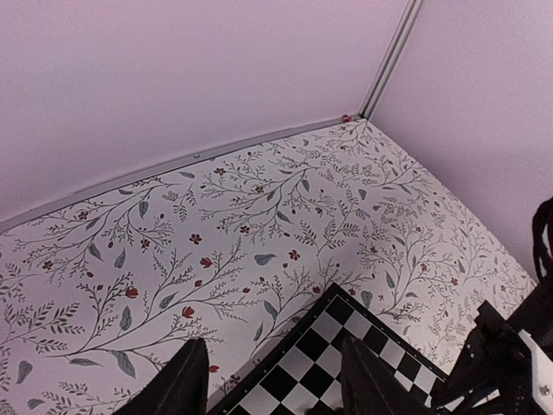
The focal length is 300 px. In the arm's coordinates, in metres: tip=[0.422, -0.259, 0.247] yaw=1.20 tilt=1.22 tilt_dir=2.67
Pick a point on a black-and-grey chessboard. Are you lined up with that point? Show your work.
Black-and-grey chessboard: pixel (296, 379)
Going straight down, the gripper lands at: (219, 402)
Gap right in the image ≈ 0.083 m
Gap up in the image ≈ 0.030 m
Image right, in the arm's axes = (cos(yaw), sin(yaw)) = (cos(1.20), sin(1.20)) = (0.362, 0.932)
Image up, in the arm's axes = (-sin(yaw), cos(yaw)) = (-0.932, 0.362)
Move = gap right × image right + gap up × image up = 0.083 × (0.362, 0.932) + 0.030 × (-0.932, 0.362) = (0.002, 0.088) m
Target = tip + move = (0.422, -0.259) + (0.002, 0.088) = (0.424, -0.171) m
Distance to move = √(0.002² + 0.088²) = 0.088 m
Lined up (within 0.02 m)? 0.088 ≥ 0.02, so no
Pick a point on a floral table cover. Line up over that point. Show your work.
Floral table cover: pixel (218, 250)
Going straight down, the gripper lands at: (219, 402)
Gap right in the image ≈ -0.018 m
Gap up in the image ≈ 0.200 m
Image right, in the arm's axes = (cos(yaw), sin(yaw)) = (cos(1.20), sin(1.20)) = (0.362, 0.932)
Image up, in the arm's axes = (-sin(yaw), cos(yaw)) = (-0.932, 0.362)
Move = gap right × image right + gap up × image up = -0.018 × (0.362, 0.932) + 0.200 × (-0.932, 0.362) = (-0.193, 0.056) m
Target = tip + move = (0.422, -0.259) + (-0.193, 0.056) = (0.229, -0.203) m
Distance to move = √((-0.193)² + 0.056²) = 0.201 m
Lined up to begin with (within 0.02 m)? 0.201 ≥ 0.02, so no
